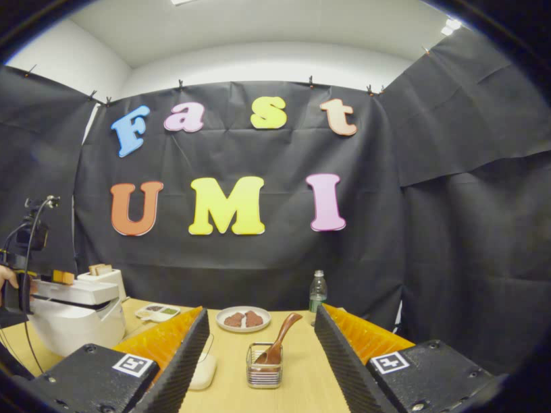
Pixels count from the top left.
Operator: The point at [162, 260] closer than 58 centimeters to the lens?
Robot: no
Operator: Compute the depth of the point at [159, 172] in camera coordinates. Use cm.
Robot: 102.5 centimeters
Operator: How much distance separates the camera from the point at [339, 181]? Use cm.
Robot: 104.4 centimeters
Operator: Need depth of the point at [258, 260] from the camera. Use cm.
Robot: 97.5 centimeters
Operator: How far does the point at [197, 130] lie from the point of view of this shot? Use cm.
Robot: 107.8 centimeters
Operator: What distance separates the point at [333, 196] from the camera? Use cm.
Robot: 104.0 centimeters
